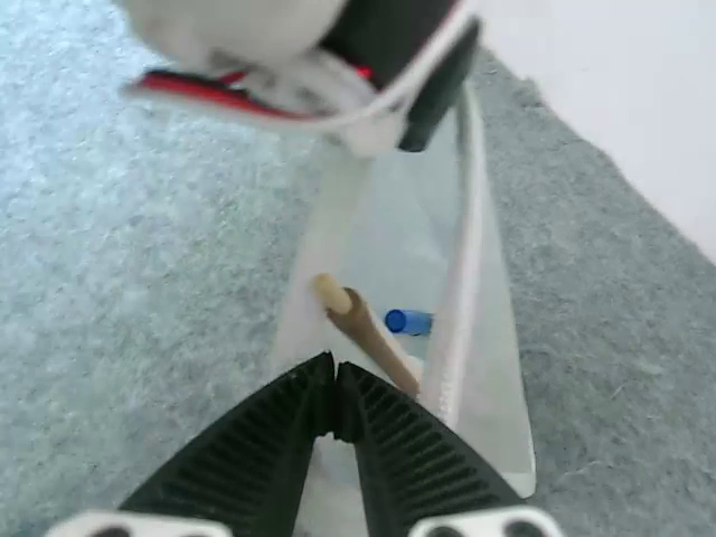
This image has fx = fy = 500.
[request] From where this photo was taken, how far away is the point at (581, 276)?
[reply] about 362 millimeters
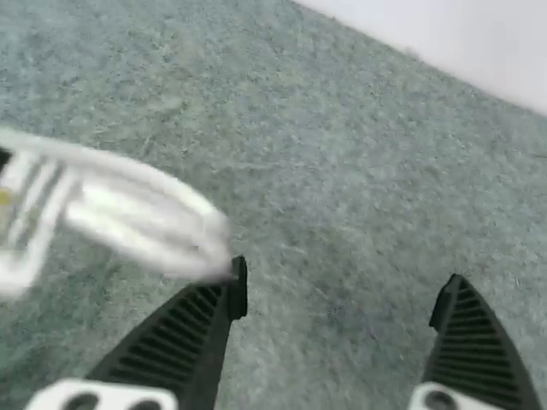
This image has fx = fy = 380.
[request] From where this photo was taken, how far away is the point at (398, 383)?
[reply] about 224 millimeters
